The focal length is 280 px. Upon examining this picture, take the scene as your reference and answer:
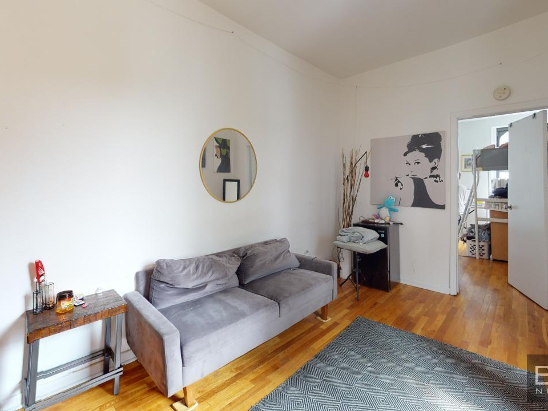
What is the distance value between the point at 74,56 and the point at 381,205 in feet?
12.1

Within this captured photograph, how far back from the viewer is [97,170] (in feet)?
6.32

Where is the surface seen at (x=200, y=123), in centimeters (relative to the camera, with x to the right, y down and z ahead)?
(-68, -75, 252)

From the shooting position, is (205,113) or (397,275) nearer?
(205,113)

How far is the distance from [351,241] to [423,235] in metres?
0.99

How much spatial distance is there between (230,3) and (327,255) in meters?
3.27

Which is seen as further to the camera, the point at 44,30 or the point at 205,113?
the point at 205,113

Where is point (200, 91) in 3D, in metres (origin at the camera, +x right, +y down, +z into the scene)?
(-0.68, -1.04, 2.50)

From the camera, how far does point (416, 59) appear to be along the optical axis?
357cm

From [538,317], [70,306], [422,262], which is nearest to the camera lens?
[70,306]

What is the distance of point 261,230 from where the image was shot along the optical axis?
312cm

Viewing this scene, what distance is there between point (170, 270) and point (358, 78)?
3.67 meters

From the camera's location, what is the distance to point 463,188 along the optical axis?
6096 mm

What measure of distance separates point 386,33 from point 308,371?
3.37m

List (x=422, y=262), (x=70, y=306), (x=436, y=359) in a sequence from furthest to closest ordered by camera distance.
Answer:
1. (x=422, y=262)
2. (x=436, y=359)
3. (x=70, y=306)

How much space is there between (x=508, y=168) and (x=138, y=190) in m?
4.38

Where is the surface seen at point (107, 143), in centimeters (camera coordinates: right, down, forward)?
(-121, -45, 196)

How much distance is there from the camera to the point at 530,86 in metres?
2.88

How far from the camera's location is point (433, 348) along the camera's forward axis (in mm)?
2340

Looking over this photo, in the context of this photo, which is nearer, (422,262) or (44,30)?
(44,30)

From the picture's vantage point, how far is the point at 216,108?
2639 mm

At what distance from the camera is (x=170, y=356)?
5.06 feet

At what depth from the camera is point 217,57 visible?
264 cm
